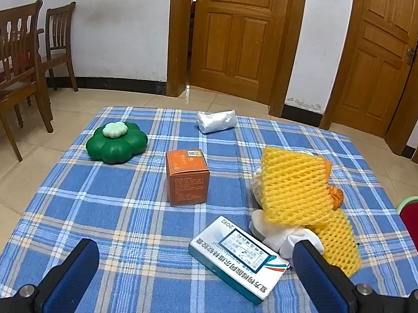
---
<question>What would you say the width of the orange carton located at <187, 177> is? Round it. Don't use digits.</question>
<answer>Five centimetres</answer>
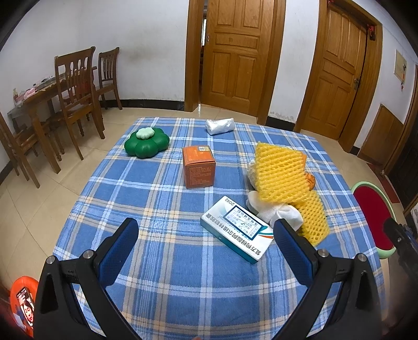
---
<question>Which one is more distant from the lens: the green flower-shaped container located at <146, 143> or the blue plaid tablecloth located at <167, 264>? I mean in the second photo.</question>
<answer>The green flower-shaped container</answer>
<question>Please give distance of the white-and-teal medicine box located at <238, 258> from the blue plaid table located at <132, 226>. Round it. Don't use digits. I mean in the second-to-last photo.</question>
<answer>Twelve centimetres</answer>
